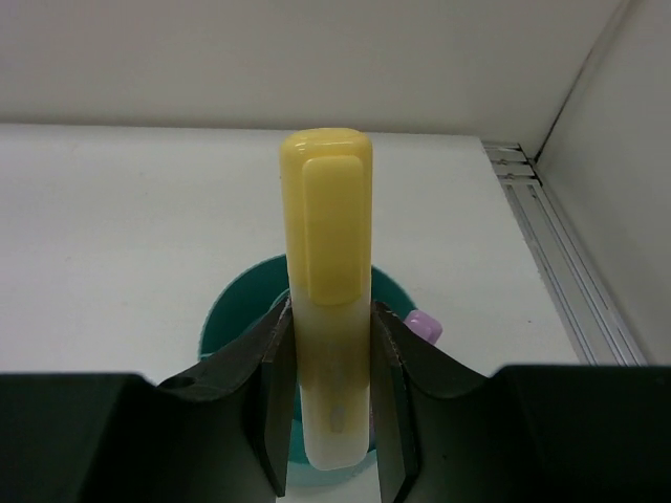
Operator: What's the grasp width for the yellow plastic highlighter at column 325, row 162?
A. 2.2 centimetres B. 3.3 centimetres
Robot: A
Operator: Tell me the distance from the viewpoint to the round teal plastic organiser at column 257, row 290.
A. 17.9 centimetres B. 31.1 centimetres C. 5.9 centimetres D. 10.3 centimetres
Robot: B
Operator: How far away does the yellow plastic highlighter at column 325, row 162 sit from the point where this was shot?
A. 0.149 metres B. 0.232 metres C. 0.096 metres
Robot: C
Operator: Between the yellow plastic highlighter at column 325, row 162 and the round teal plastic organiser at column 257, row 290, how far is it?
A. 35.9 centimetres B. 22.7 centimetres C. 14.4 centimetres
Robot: B
